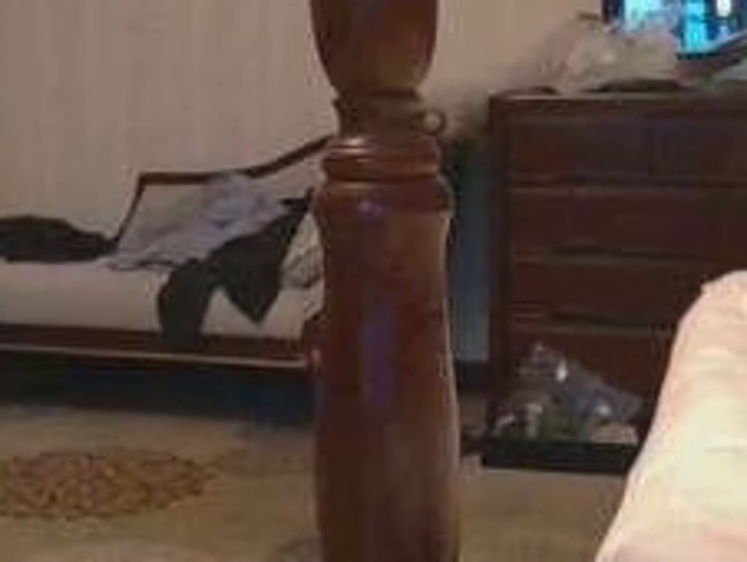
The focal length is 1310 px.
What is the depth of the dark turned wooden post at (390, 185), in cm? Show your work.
Real span ~ 7.6 cm
Edges: (322, 187), (441, 184)
Apparent span = sqrt((441 - 322)**2 + (187 - 184)**2) = 119 px
Depth = focal length * real span / apparent span = 1310 * 7.6 / 119 = 83.7 cm
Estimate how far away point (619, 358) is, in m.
3.358
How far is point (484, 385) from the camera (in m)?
3.826
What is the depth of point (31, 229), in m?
4.212
